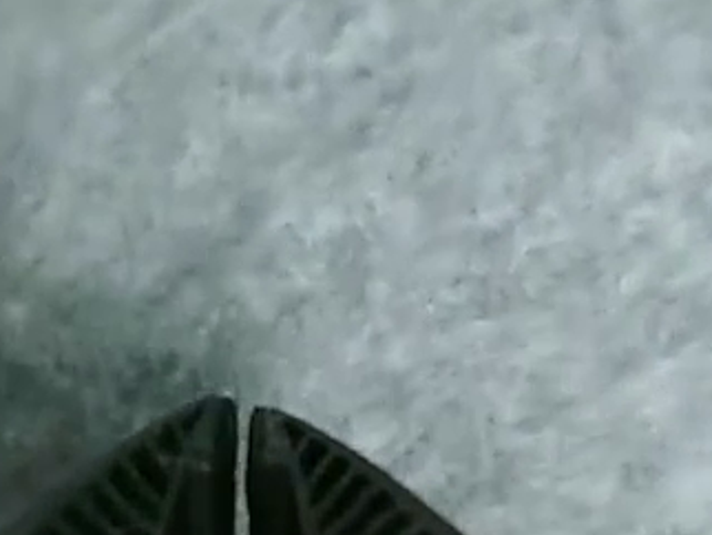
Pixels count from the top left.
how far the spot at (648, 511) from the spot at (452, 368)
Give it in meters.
roughly 0.032 meters

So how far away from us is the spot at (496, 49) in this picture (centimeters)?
It's 14.0 centimeters away.

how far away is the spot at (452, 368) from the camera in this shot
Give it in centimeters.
I'd say 13.6 centimeters.

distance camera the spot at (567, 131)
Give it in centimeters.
Depth: 13.9 centimeters.

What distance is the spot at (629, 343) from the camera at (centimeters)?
13.7 centimeters, roughly.

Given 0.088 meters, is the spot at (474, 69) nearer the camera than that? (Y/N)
N

